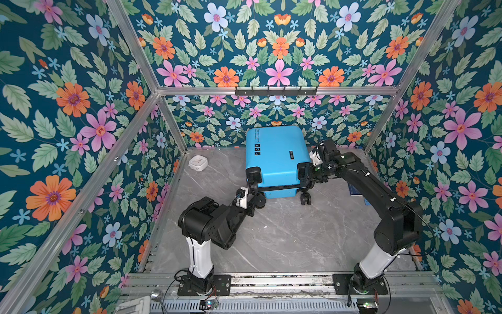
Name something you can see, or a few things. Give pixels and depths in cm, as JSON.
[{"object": "aluminium base rail", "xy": [285, 285], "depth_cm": 75.8}, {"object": "black coat hook rail", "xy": [300, 92], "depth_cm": 92.7}, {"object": "white round device", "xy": [198, 163], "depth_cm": 110.3}]
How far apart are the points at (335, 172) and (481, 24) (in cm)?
65.1
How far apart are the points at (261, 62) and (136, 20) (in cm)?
50.0
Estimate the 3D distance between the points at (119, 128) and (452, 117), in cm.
124.3
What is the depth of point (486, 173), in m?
0.59
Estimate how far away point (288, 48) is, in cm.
80.8
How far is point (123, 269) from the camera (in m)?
0.76
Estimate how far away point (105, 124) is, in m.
0.67
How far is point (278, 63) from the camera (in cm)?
86.0
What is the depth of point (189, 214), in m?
0.53
